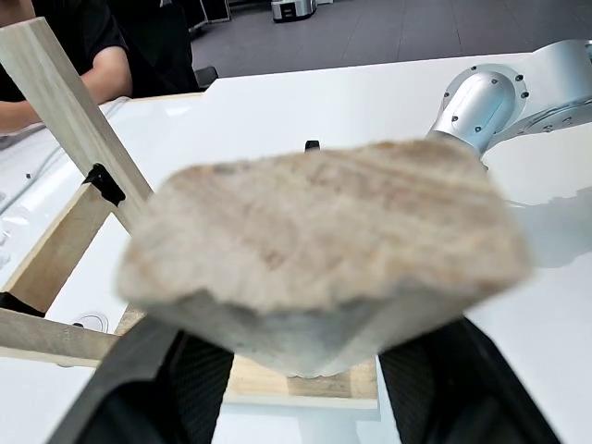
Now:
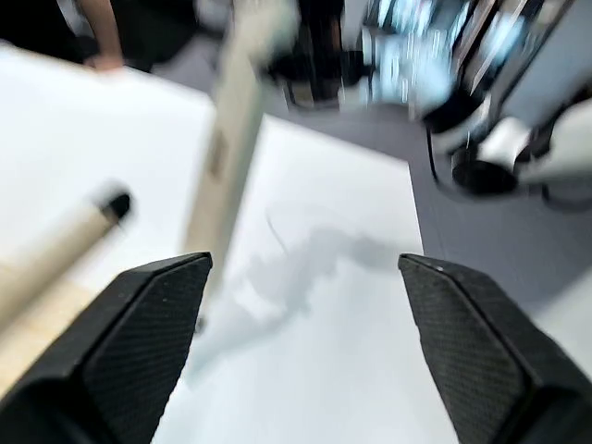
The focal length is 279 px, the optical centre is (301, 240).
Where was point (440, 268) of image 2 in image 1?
on the gripper
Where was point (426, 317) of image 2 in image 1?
on the gripper
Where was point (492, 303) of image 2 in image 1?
on the gripper
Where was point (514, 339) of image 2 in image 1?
on the gripper
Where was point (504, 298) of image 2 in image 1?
on the gripper
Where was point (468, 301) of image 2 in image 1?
on the gripper
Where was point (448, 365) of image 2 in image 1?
on the gripper
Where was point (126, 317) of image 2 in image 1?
on the gripper
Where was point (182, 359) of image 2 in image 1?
on the gripper
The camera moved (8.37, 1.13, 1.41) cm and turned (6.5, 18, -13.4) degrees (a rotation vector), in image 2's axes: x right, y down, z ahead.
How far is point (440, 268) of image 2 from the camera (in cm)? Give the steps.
In image 1: it moves with the camera, so can't triangulate
Depth by eye ≈ 7.5 cm
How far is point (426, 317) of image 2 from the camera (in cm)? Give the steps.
In image 1: it moves with the camera, so can't triangulate
Depth by eye ≈ 8.2 cm
